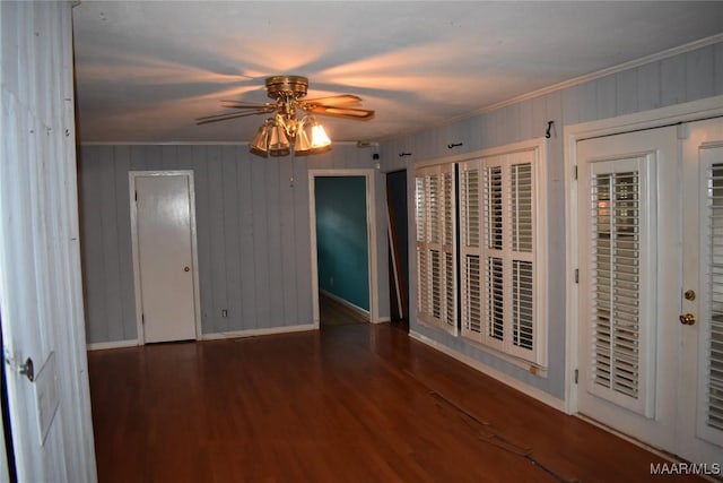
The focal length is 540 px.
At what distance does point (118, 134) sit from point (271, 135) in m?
3.08

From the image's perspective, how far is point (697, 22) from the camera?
8.29 feet

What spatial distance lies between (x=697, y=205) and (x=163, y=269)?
213 inches

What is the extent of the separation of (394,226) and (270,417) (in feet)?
11.7

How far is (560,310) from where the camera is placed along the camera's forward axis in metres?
3.92

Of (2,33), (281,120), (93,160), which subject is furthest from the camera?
(93,160)

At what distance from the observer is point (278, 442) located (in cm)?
358

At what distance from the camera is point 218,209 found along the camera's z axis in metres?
6.48

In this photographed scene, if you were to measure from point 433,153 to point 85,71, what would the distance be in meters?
3.41

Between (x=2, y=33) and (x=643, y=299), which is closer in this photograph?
(x=2, y=33)

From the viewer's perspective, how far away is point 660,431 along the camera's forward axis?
3.22 meters

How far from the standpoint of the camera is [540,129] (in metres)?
4.01

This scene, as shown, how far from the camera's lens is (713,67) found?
2.79 m

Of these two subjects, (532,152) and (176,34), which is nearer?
(176,34)

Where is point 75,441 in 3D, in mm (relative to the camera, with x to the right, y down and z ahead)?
(-890, 621, 1677)

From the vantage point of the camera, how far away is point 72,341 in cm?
175

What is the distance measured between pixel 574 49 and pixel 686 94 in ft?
2.18

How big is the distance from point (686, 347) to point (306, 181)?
470 cm

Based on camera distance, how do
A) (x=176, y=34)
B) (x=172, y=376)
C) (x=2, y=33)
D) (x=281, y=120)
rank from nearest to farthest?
(x=2, y=33) < (x=176, y=34) < (x=281, y=120) < (x=172, y=376)

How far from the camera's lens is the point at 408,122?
5.25 meters

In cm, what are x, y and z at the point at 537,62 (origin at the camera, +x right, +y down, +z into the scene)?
(104, -105, 318)

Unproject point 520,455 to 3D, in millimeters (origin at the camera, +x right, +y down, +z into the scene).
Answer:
(969, 1303, 3293)

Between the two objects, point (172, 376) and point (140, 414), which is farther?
point (172, 376)
